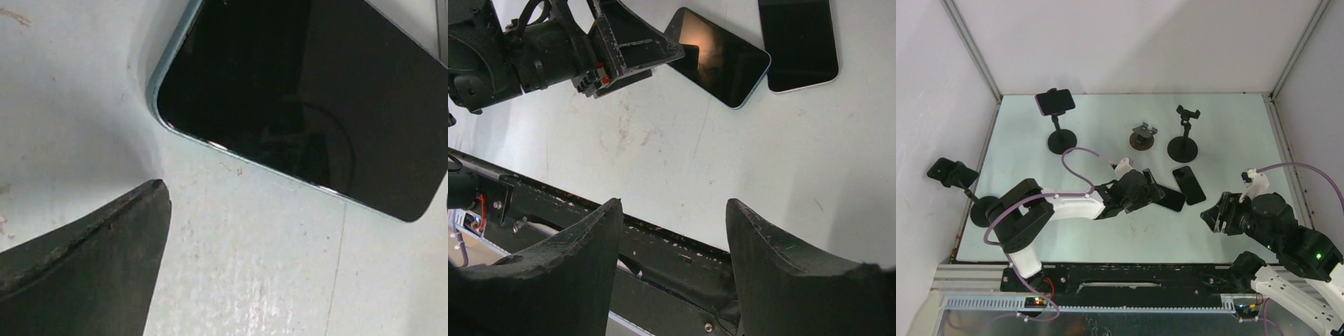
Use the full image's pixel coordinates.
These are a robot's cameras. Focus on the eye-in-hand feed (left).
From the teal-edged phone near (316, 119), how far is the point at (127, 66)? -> 72 mm
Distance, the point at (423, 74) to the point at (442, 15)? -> 30 mm
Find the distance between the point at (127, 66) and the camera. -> 147 mm
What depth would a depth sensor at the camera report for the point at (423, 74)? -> 197 mm
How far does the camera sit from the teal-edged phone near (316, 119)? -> 179 mm
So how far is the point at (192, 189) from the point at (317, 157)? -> 50 mm
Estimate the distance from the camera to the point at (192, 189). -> 170 mm
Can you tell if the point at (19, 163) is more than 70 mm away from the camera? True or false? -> true
